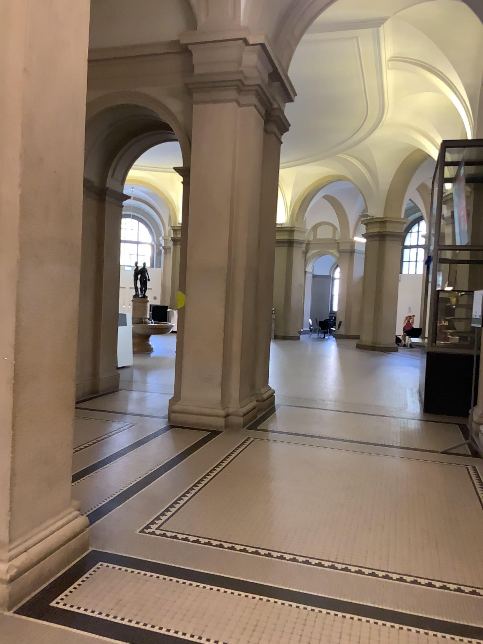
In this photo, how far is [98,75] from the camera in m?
3.29

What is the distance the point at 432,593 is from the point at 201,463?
2464 mm

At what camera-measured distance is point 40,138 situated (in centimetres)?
281

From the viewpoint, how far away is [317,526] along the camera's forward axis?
376 cm

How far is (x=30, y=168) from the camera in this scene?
9.10ft

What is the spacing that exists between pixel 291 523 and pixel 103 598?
149cm

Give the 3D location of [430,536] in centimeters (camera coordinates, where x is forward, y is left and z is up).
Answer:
(372, -132, -153)

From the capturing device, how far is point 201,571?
307 centimetres

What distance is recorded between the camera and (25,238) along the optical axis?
2717 millimetres

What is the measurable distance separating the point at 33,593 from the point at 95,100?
2830 mm

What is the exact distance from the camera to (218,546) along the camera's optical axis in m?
3.38

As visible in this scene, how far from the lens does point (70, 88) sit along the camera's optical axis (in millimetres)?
2920

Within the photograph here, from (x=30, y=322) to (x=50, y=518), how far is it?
113 centimetres

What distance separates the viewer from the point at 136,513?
3.82 meters

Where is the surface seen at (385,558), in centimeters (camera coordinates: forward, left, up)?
(334, -90, -152)

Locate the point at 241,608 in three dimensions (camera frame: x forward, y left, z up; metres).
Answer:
(2.72, -0.01, -1.49)
